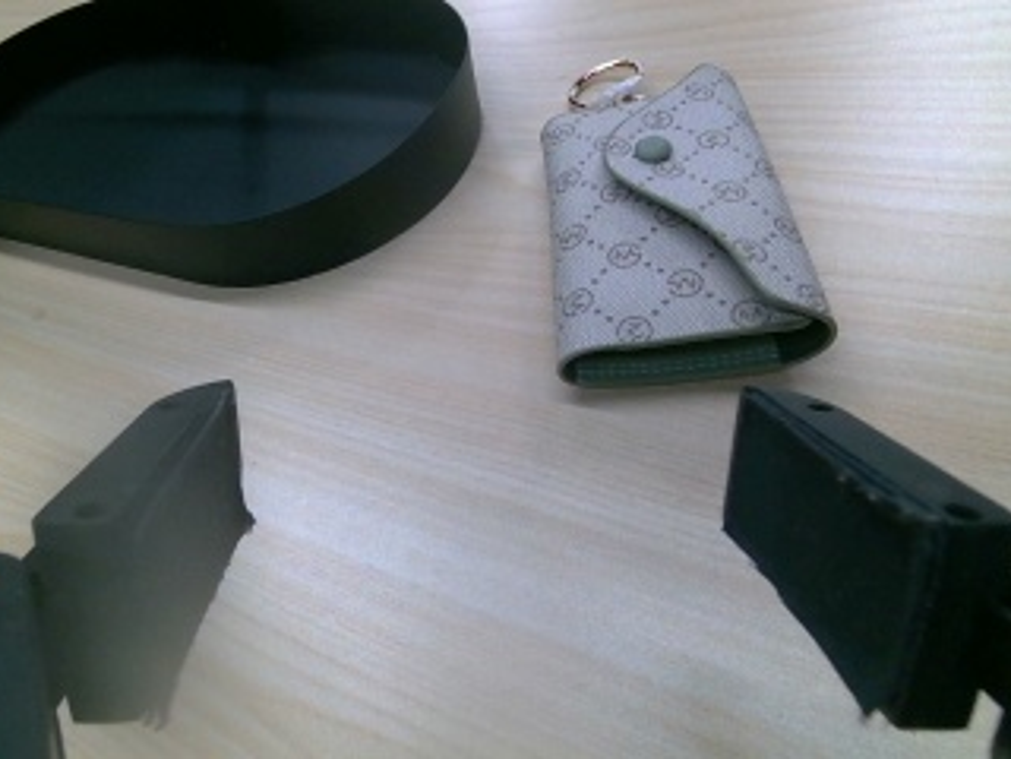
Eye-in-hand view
In reality, the grey patterned key pouch at (690, 302) is 0.06 m wide.
